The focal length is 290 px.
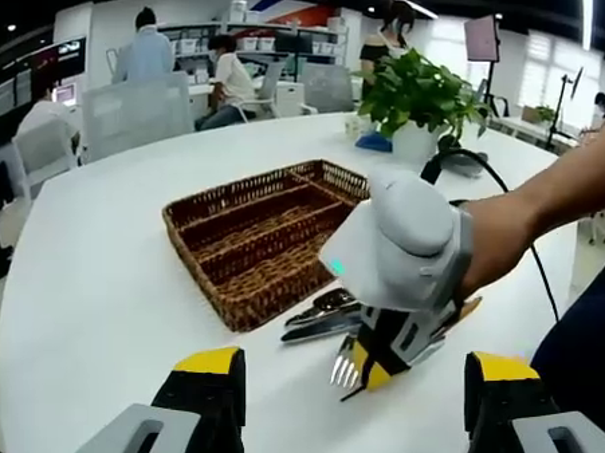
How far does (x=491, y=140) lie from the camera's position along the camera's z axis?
46.11 inches

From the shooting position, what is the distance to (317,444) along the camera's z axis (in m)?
0.19

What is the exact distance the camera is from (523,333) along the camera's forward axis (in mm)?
258

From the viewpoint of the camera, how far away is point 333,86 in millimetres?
2401

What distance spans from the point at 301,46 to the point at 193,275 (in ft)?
12.13

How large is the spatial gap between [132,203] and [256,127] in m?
0.64

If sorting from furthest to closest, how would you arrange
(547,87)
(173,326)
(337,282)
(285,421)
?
1. (547,87)
2. (337,282)
3. (173,326)
4. (285,421)

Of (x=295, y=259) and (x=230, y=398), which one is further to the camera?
(x=295, y=259)

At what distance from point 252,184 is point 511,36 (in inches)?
210.22

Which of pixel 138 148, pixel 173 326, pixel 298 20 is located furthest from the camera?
pixel 298 20

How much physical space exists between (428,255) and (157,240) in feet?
1.42

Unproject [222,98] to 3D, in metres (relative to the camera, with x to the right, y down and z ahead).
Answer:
(-0.749, -1.095, 2.243)

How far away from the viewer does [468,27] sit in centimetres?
153.0

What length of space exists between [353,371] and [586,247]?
2.81m

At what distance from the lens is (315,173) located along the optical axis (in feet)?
1.97

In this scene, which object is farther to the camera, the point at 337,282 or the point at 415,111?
the point at 415,111

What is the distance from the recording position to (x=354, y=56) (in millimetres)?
5234

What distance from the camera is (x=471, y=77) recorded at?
3.93 meters

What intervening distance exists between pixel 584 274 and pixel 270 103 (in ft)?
9.56

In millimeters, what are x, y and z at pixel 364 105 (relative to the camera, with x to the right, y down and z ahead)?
(163, -339, 726)

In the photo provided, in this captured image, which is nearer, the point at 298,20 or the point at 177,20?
the point at 177,20

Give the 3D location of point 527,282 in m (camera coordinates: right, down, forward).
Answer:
(0.344, 0.094, 0.332)

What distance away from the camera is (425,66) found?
622 mm
